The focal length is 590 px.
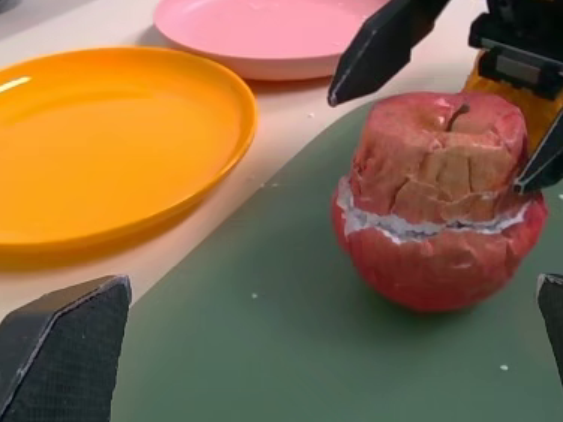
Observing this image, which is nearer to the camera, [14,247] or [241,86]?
[14,247]

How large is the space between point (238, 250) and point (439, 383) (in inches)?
4.13

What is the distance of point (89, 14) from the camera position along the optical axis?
1.696ft

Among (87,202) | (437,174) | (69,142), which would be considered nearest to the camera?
(437,174)

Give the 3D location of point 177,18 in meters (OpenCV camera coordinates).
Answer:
(-0.079, -0.146, 0.459)

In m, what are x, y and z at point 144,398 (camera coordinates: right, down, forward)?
(-0.047, 0.065, 0.201)

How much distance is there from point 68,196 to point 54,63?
5.17 inches

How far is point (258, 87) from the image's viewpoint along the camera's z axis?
15.44 inches

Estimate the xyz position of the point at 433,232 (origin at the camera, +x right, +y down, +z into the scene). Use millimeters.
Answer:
(50, 7, 193)

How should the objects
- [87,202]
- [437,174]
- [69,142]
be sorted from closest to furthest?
[437,174] < [87,202] < [69,142]

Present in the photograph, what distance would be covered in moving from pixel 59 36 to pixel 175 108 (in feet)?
0.596

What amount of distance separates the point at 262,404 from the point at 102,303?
0.402ft

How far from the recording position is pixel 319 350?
8.41 inches

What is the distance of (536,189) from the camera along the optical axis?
190 millimetres

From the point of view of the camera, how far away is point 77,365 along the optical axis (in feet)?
0.251

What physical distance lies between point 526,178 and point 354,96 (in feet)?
0.257

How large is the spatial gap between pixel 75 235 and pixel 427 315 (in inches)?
5.94

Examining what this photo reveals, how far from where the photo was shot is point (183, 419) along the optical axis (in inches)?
7.61

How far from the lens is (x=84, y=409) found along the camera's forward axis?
7.7 cm

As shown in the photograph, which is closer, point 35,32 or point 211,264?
point 211,264

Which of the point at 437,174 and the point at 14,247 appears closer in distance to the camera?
the point at 437,174

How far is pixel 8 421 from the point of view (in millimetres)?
60

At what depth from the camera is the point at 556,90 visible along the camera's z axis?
243mm
